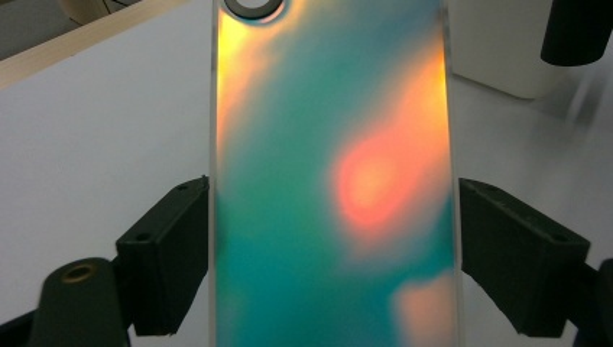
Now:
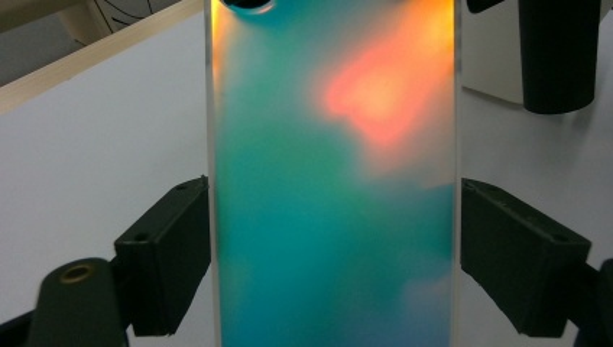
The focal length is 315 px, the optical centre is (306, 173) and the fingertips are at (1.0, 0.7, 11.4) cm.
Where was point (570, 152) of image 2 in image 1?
[572, 147]
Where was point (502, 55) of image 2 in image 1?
[508, 48]
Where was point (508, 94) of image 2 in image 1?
[511, 87]
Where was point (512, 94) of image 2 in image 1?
[515, 88]
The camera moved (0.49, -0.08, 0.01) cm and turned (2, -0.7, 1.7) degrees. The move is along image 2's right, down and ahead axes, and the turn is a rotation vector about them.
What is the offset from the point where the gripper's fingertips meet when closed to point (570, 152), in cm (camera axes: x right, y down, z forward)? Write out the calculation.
In image 1: (572, 147)
Lens distortion: small
Without the rotation = (572, 147) rotated by (-2, 0.7, -1.7) degrees = (577, 150)
Disparity in x = 577 - 570 = 7 px, too small to triangulate
Depth by eye: about 22.7 cm
Right of the camera: about 19.2 cm
Down from the camera: about -1.6 cm
From the fingertips = (right, down, depth) - fingertips = (19.2, -1.6, 22.7) - (1.0, 0.7, 11.4) = (18.2, -2.3, 11.3) cm
If I closed now, would that point be between the fingertips? no
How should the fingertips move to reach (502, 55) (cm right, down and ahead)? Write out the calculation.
In image 1: (508, 48)
Lens distortion: small
Without the rotation = (508, 48) rotated by (-2, 0.7, -1.7) degrees = (507, 54)
Disparity in x = 507 - 502 = 5 px, too small to triangulate
Depth by eye: about 22.9 cm
Right of the camera: about 14.4 cm
Down from the camera: about -8.7 cm
From the fingertips = (right, down, depth) - fingertips = (14.4, -8.7, 22.9) - (1.0, 0.7, 11.4) = (13.4, -9.4, 11.5) cm
If I closed now, would that point be between the fingertips? no
